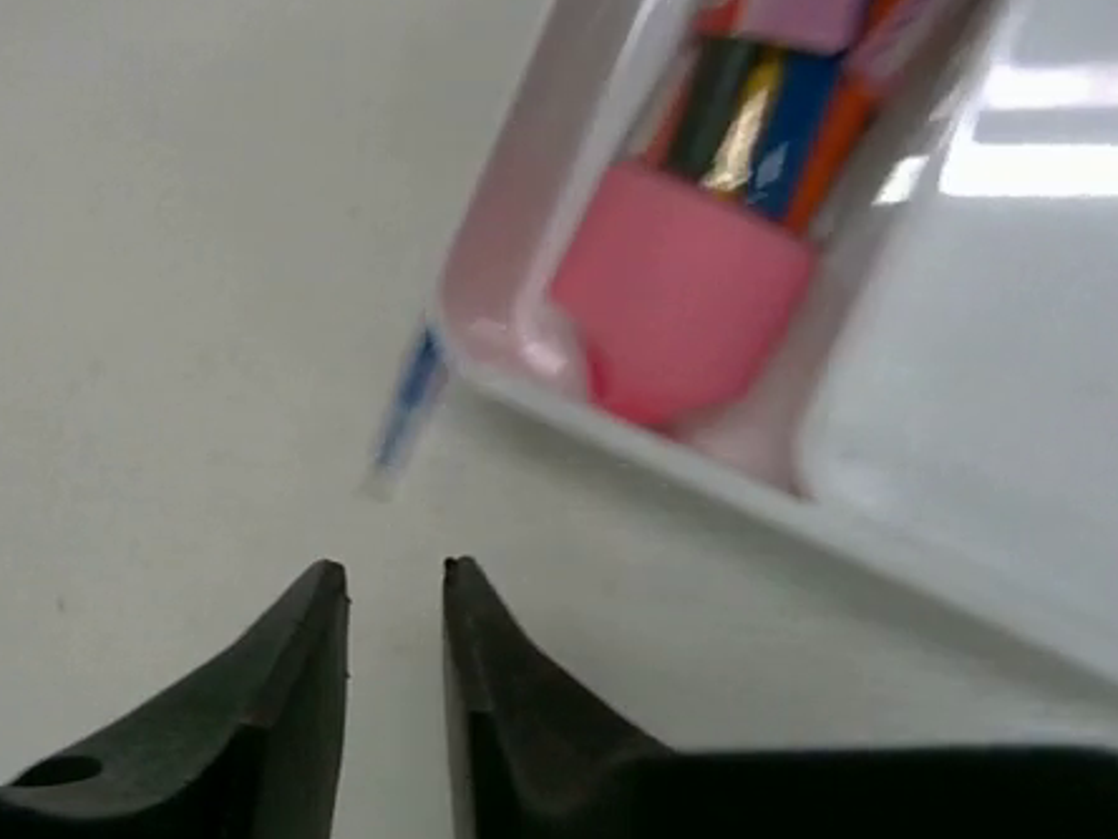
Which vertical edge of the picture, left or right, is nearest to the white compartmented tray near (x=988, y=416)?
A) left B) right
B
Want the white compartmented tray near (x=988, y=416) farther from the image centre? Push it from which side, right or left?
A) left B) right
A
